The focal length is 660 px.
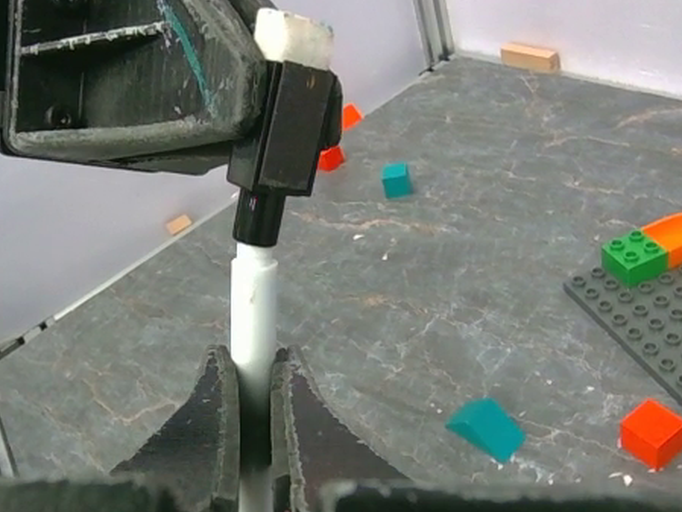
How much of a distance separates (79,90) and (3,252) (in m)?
0.64

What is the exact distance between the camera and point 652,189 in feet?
1.94

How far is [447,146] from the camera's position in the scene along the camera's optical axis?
2.403 feet

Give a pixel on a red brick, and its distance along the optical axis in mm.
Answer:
(653, 432), 394 mm

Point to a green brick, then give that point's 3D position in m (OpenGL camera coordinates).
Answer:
[632, 256], at (0.207, -0.001, -0.497)

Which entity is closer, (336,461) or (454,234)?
(336,461)

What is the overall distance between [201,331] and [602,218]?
36.6 centimetres

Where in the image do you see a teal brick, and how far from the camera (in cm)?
(486, 427), 43.7 cm

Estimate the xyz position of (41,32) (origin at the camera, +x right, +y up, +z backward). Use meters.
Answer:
(-0.073, 0.055, -0.155)

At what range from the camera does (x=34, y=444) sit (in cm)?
55.4

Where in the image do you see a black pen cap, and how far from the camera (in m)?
(258, 219), 0.121 m

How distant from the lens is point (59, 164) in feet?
2.34

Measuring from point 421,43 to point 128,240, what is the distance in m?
0.49

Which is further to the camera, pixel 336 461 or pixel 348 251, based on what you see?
pixel 348 251

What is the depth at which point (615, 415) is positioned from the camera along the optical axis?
1.429ft

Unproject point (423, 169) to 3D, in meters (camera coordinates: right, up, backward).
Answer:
(0.084, 0.090, -0.711)

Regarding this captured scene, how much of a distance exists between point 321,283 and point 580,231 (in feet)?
0.74

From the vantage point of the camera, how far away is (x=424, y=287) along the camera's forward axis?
573 mm

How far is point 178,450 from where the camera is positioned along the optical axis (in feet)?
0.28

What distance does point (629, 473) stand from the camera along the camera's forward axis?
404 mm

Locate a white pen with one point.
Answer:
(252,316)

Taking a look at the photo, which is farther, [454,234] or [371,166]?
[371,166]
